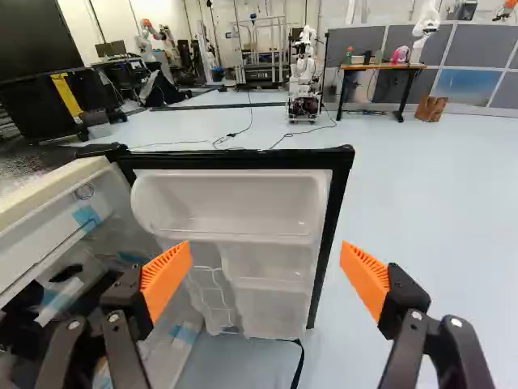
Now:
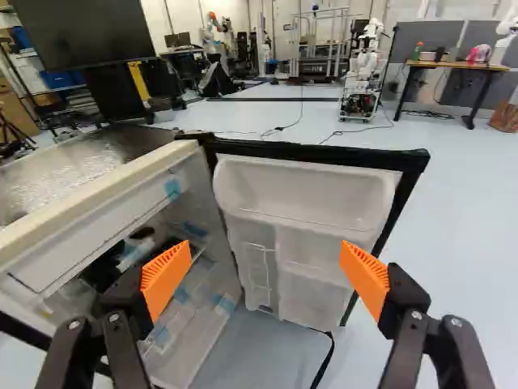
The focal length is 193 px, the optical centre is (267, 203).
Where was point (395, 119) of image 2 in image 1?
[337, 119]
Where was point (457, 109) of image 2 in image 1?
[388, 106]
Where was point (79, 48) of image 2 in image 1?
out of view
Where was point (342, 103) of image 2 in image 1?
[289, 106]
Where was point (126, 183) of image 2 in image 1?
[0, 223]
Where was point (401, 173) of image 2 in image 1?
[330, 171]
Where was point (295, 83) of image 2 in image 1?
[243, 90]
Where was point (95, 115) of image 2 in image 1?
[15, 137]
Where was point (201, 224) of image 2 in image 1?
[138, 252]
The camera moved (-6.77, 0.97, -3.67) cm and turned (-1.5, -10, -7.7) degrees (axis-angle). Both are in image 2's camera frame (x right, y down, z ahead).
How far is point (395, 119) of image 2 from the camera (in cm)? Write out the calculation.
In image 1: (337, 119)
Lens distortion: small
Corrected for the turn = (337, 119) rotated by (1.5, 10, 7.7) degrees = (392, 119)
Shift in x = 392 - 395 = -3 px, too small to triangulate
Estimated depth ≈ 292.8 cm
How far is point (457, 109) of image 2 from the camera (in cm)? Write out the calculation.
In image 1: (388, 106)
Lens distortion: too large to triangulate
Estimated depth ≈ 282.6 cm
